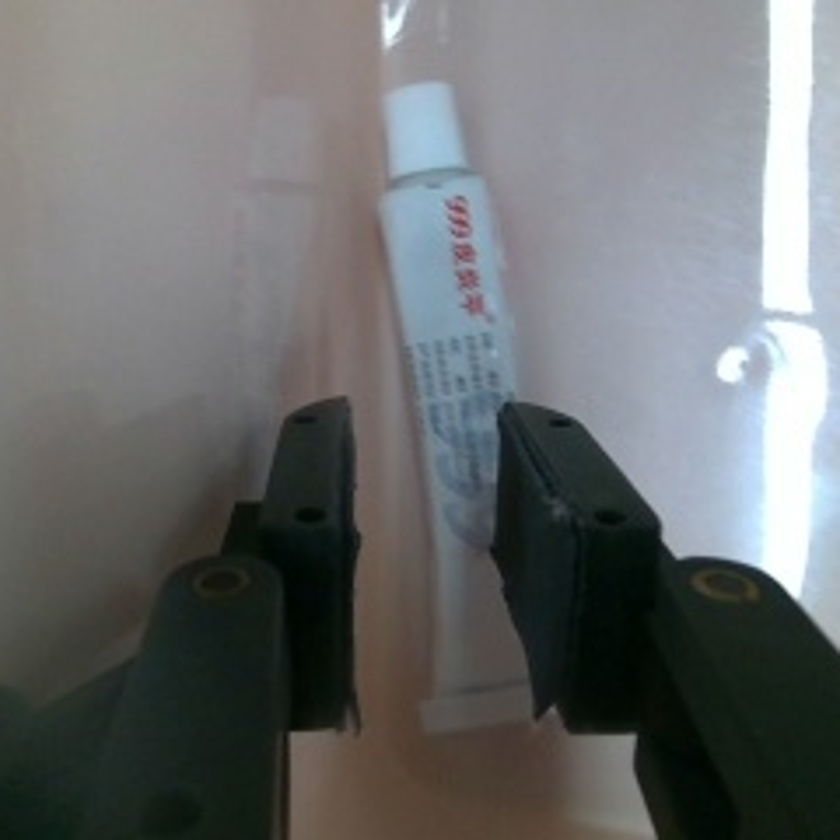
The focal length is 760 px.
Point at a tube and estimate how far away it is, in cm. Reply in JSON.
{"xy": [456, 369], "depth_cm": 14.0}
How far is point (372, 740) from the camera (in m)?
0.18
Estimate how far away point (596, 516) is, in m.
0.08
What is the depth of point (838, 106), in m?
0.14
